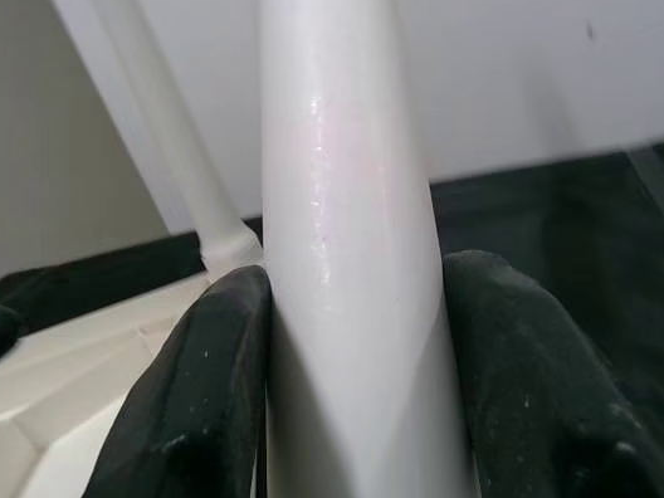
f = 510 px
Distance from camera: which is greater, point (572, 135) or point (493, 478)?
A: point (572, 135) B: point (493, 478)
A
From the camera's point of view, which is nearer: point (584, 45) or point (342, 176)?
A: point (584, 45) B: point (342, 176)
B
How far away from the viewer does the leg near (347, 249) sit?
A: 5.7 cm B: 3.9 cm C: 8.3 cm
C
I want to know how far point (303, 156) is from the camera.
A: 2.2 cm B: 4.5 cm C: 17.9 cm D: 9.0 cm
D
I need to know: is point (445, 479) over 20 cm from the camera?
A: Yes B: No
B
